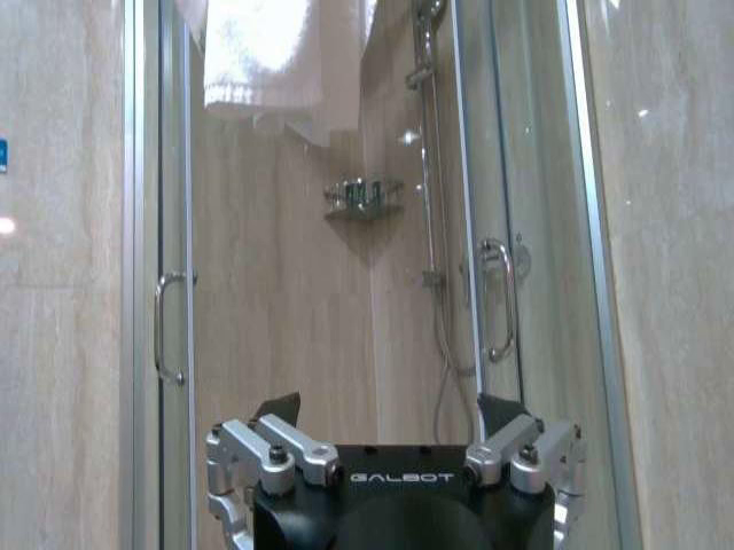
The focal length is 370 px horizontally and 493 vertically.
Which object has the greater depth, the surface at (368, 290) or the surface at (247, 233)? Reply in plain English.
I'd go with the surface at (368, 290).
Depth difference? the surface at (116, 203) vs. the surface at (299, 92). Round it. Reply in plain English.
Around 16in, I think.
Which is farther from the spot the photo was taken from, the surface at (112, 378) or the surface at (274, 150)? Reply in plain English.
My answer is the surface at (274, 150).
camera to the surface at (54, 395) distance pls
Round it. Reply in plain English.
Somewhere near 31in.
